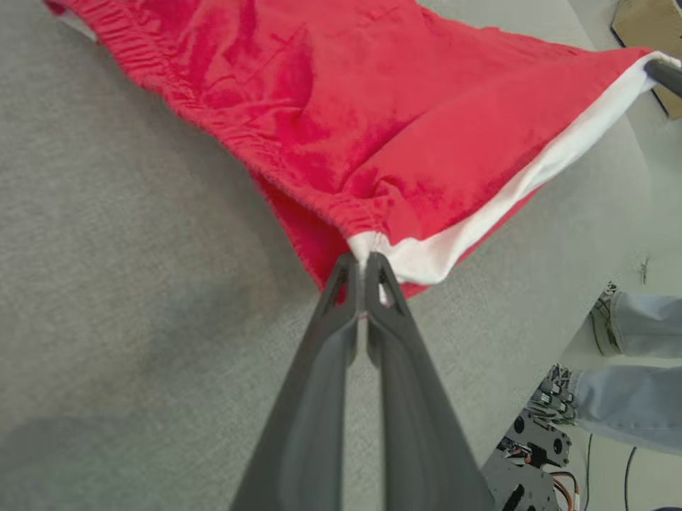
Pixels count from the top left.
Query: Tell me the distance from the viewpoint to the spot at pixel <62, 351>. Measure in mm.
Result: roughly 146 millimetres
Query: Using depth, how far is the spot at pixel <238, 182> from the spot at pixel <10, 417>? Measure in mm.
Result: roughly 140 millimetres
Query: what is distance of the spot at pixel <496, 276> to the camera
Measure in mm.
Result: roughly 280 millimetres
